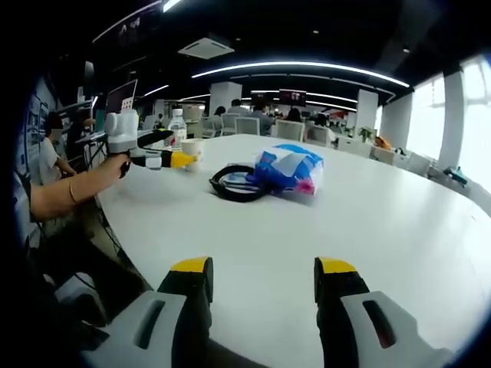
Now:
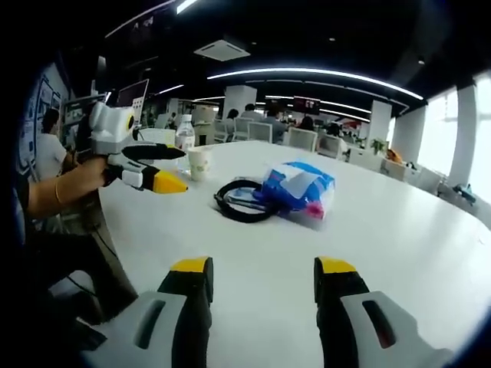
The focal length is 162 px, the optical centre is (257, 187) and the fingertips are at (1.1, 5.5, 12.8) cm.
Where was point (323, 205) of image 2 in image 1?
[313, 181]
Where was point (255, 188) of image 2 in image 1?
[248, 172]
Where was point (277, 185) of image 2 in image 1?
[269, 167]
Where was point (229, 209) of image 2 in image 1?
[225, 191]
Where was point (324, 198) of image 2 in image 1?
[314, 175]
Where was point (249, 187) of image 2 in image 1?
[242, 172]
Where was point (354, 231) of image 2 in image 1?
[345, 212]
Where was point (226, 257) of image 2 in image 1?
[225, 239]
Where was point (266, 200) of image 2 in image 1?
[259, 182]
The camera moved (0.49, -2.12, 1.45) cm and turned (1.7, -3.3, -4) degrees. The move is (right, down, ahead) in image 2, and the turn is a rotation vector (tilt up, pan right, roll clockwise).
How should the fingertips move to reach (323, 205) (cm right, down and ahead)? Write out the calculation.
In image 1: (313, 181)
Lens distortion: too large to triangulate
Estimated depth ≈ 27.2 cm
Right of the camera ≈ 11.7 cm
Down from the camera ≈ 3.2 cm
From the fingertips = (right, down, depth) − fingertips = (11.7, 3.2, 27.2) − (1.1, 5.5, 12.8) = (10.6, -2.3, 14.4) cm
Is that point where the fingertips would close? no
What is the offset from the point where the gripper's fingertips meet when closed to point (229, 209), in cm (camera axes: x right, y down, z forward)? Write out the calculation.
In image 1: (225, 191)
Lens distortion: too large to triangulate
Estimated depth ≈ 27.5 cm
Right of the camera ≈ -4.9 cm
Down from the camera ≈ 3.8 cm
From the fingertips = (right, down, depth) − fingertips = (-4.9, 3.8, 27.5) − (1.1, 5.5, 12.8) = (-6.0, -1.7, 14.7) cm
Is that point where the fingertips would close? no
